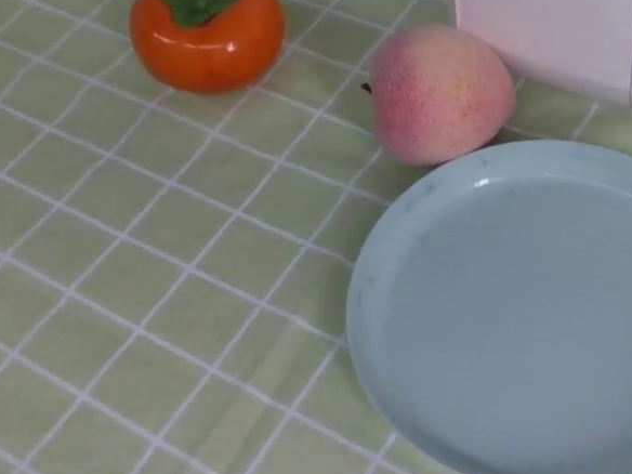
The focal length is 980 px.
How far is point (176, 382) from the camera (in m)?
0.474
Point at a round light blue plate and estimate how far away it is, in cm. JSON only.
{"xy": [547, 295], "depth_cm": 48.1}
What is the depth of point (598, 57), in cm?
50.5
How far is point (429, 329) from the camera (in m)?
0.476
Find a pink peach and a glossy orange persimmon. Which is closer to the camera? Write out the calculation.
Pink peach: at (442, 84), depth ≈ 49.5 cm
Glossy orange persimmon: at (206, 14), depth ≈ 56.7 cm
Depths: 49.5 < 56.7
Answer: pink peach
